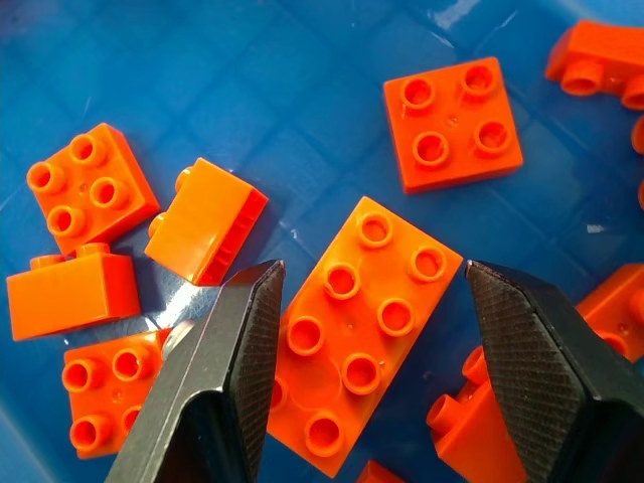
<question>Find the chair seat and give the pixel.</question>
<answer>Not in the image</answer>
